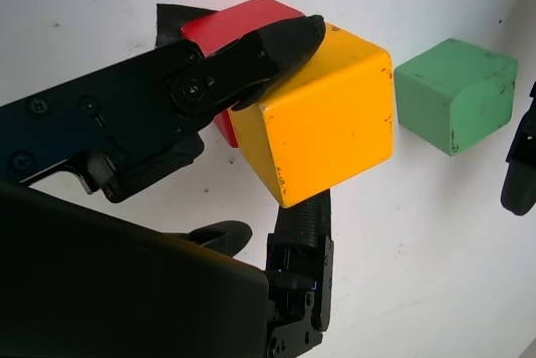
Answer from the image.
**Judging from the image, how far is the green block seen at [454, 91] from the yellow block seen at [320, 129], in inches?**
5.4 in

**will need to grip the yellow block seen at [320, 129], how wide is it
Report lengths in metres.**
0.062 m

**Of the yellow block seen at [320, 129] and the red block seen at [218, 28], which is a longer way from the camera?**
the red block

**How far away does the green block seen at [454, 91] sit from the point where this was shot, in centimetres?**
22.6 cm

